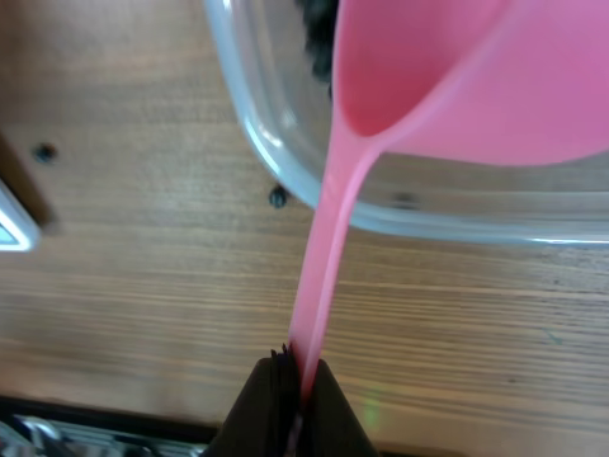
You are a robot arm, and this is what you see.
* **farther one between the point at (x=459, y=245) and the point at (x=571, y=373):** The point at (x=571, y=373)
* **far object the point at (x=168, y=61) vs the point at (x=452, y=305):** The point at (x=452, y=305)
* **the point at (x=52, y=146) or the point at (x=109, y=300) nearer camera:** The point at (x=52, y=146)
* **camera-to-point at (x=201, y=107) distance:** 176mm
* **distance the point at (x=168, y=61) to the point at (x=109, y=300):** 191mm
